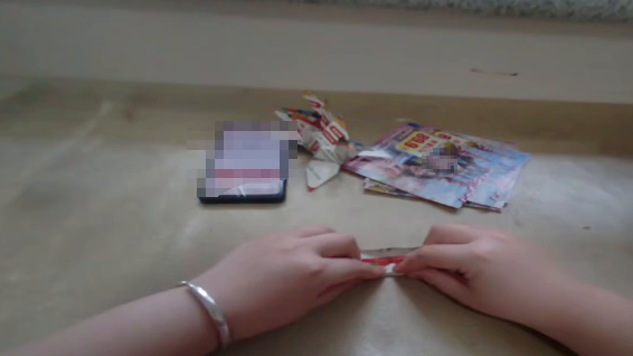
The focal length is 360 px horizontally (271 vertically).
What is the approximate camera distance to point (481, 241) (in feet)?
0.71

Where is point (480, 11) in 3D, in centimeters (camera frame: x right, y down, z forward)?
(19.1, -24.7, 45.6)

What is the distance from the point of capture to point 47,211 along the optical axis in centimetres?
34.0

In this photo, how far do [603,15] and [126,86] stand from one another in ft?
1.94

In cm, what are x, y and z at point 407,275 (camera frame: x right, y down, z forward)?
(7.1, 10.0, 26.3)

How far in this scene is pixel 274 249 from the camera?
22.6 cm

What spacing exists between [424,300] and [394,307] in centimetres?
2.5

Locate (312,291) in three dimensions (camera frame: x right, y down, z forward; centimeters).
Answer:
(-0.3, 9.0, 20.5)

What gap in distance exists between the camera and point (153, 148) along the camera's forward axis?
16.77 inches

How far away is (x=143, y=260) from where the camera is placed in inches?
11.42

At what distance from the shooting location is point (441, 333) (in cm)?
21.7

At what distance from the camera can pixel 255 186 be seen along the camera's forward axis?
0.35 meters

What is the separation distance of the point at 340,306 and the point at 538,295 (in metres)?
0.14

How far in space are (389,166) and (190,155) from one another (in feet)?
0.69

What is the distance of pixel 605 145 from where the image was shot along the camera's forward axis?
428 mm

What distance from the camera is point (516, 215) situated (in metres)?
0.32

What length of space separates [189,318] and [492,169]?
351 mm

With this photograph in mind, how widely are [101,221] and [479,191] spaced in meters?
0.35
